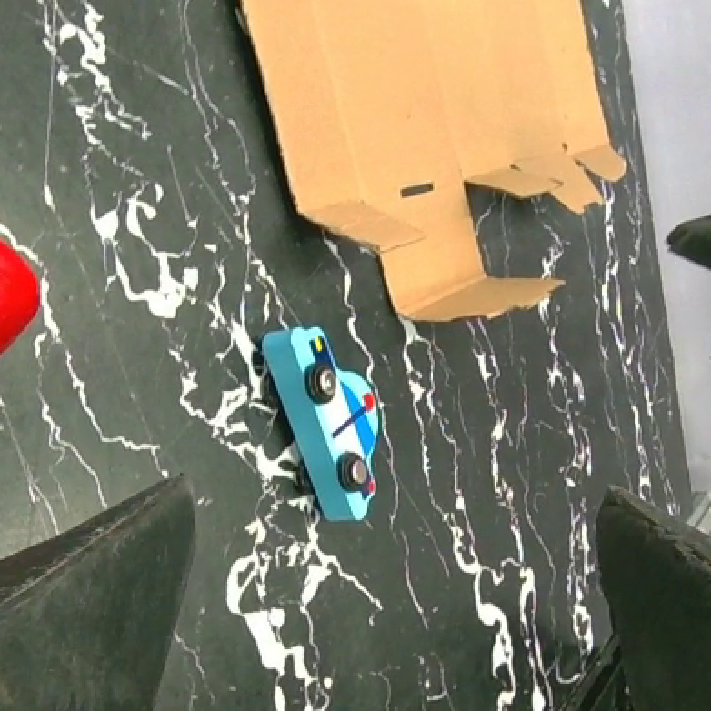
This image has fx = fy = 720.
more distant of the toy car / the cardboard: The cardboard.
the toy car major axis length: 8 cm.
